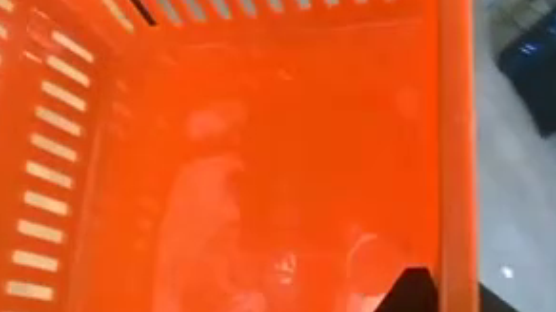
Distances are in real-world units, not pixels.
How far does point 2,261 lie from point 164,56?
0.341 feet

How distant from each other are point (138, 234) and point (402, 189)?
101mm

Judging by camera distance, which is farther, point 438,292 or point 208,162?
point 208,162

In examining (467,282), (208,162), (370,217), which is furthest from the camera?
(208,162)

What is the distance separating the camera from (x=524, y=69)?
3227mm

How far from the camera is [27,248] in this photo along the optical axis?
22.1 centimetres

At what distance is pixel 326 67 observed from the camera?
24.0cm

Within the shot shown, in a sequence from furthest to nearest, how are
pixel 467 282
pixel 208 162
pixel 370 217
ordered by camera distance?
pixel 208 162 → pixel 370 217 → pixel 467 282

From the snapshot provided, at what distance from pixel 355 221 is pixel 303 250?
2.0cm

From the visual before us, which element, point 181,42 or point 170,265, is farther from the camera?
point 181,42

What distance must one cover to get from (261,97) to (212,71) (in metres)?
0.027

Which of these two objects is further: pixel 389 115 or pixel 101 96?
pixel 101 96

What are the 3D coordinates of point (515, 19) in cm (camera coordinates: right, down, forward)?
(146.2, -84.0, 367.1)

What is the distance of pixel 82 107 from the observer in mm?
253

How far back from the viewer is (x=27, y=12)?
0.235 m

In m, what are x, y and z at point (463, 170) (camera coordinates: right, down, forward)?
(0.030, 0.002, 0.095)

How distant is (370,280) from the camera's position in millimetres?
197

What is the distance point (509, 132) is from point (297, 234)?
295.7 cm

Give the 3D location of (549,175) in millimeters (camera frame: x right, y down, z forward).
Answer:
(1370, 96, 2934)

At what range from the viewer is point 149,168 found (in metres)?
0.247

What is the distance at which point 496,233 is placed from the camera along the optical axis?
7.998ft

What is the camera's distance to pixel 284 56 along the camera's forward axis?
24.9cm

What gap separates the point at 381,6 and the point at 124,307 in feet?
0.482
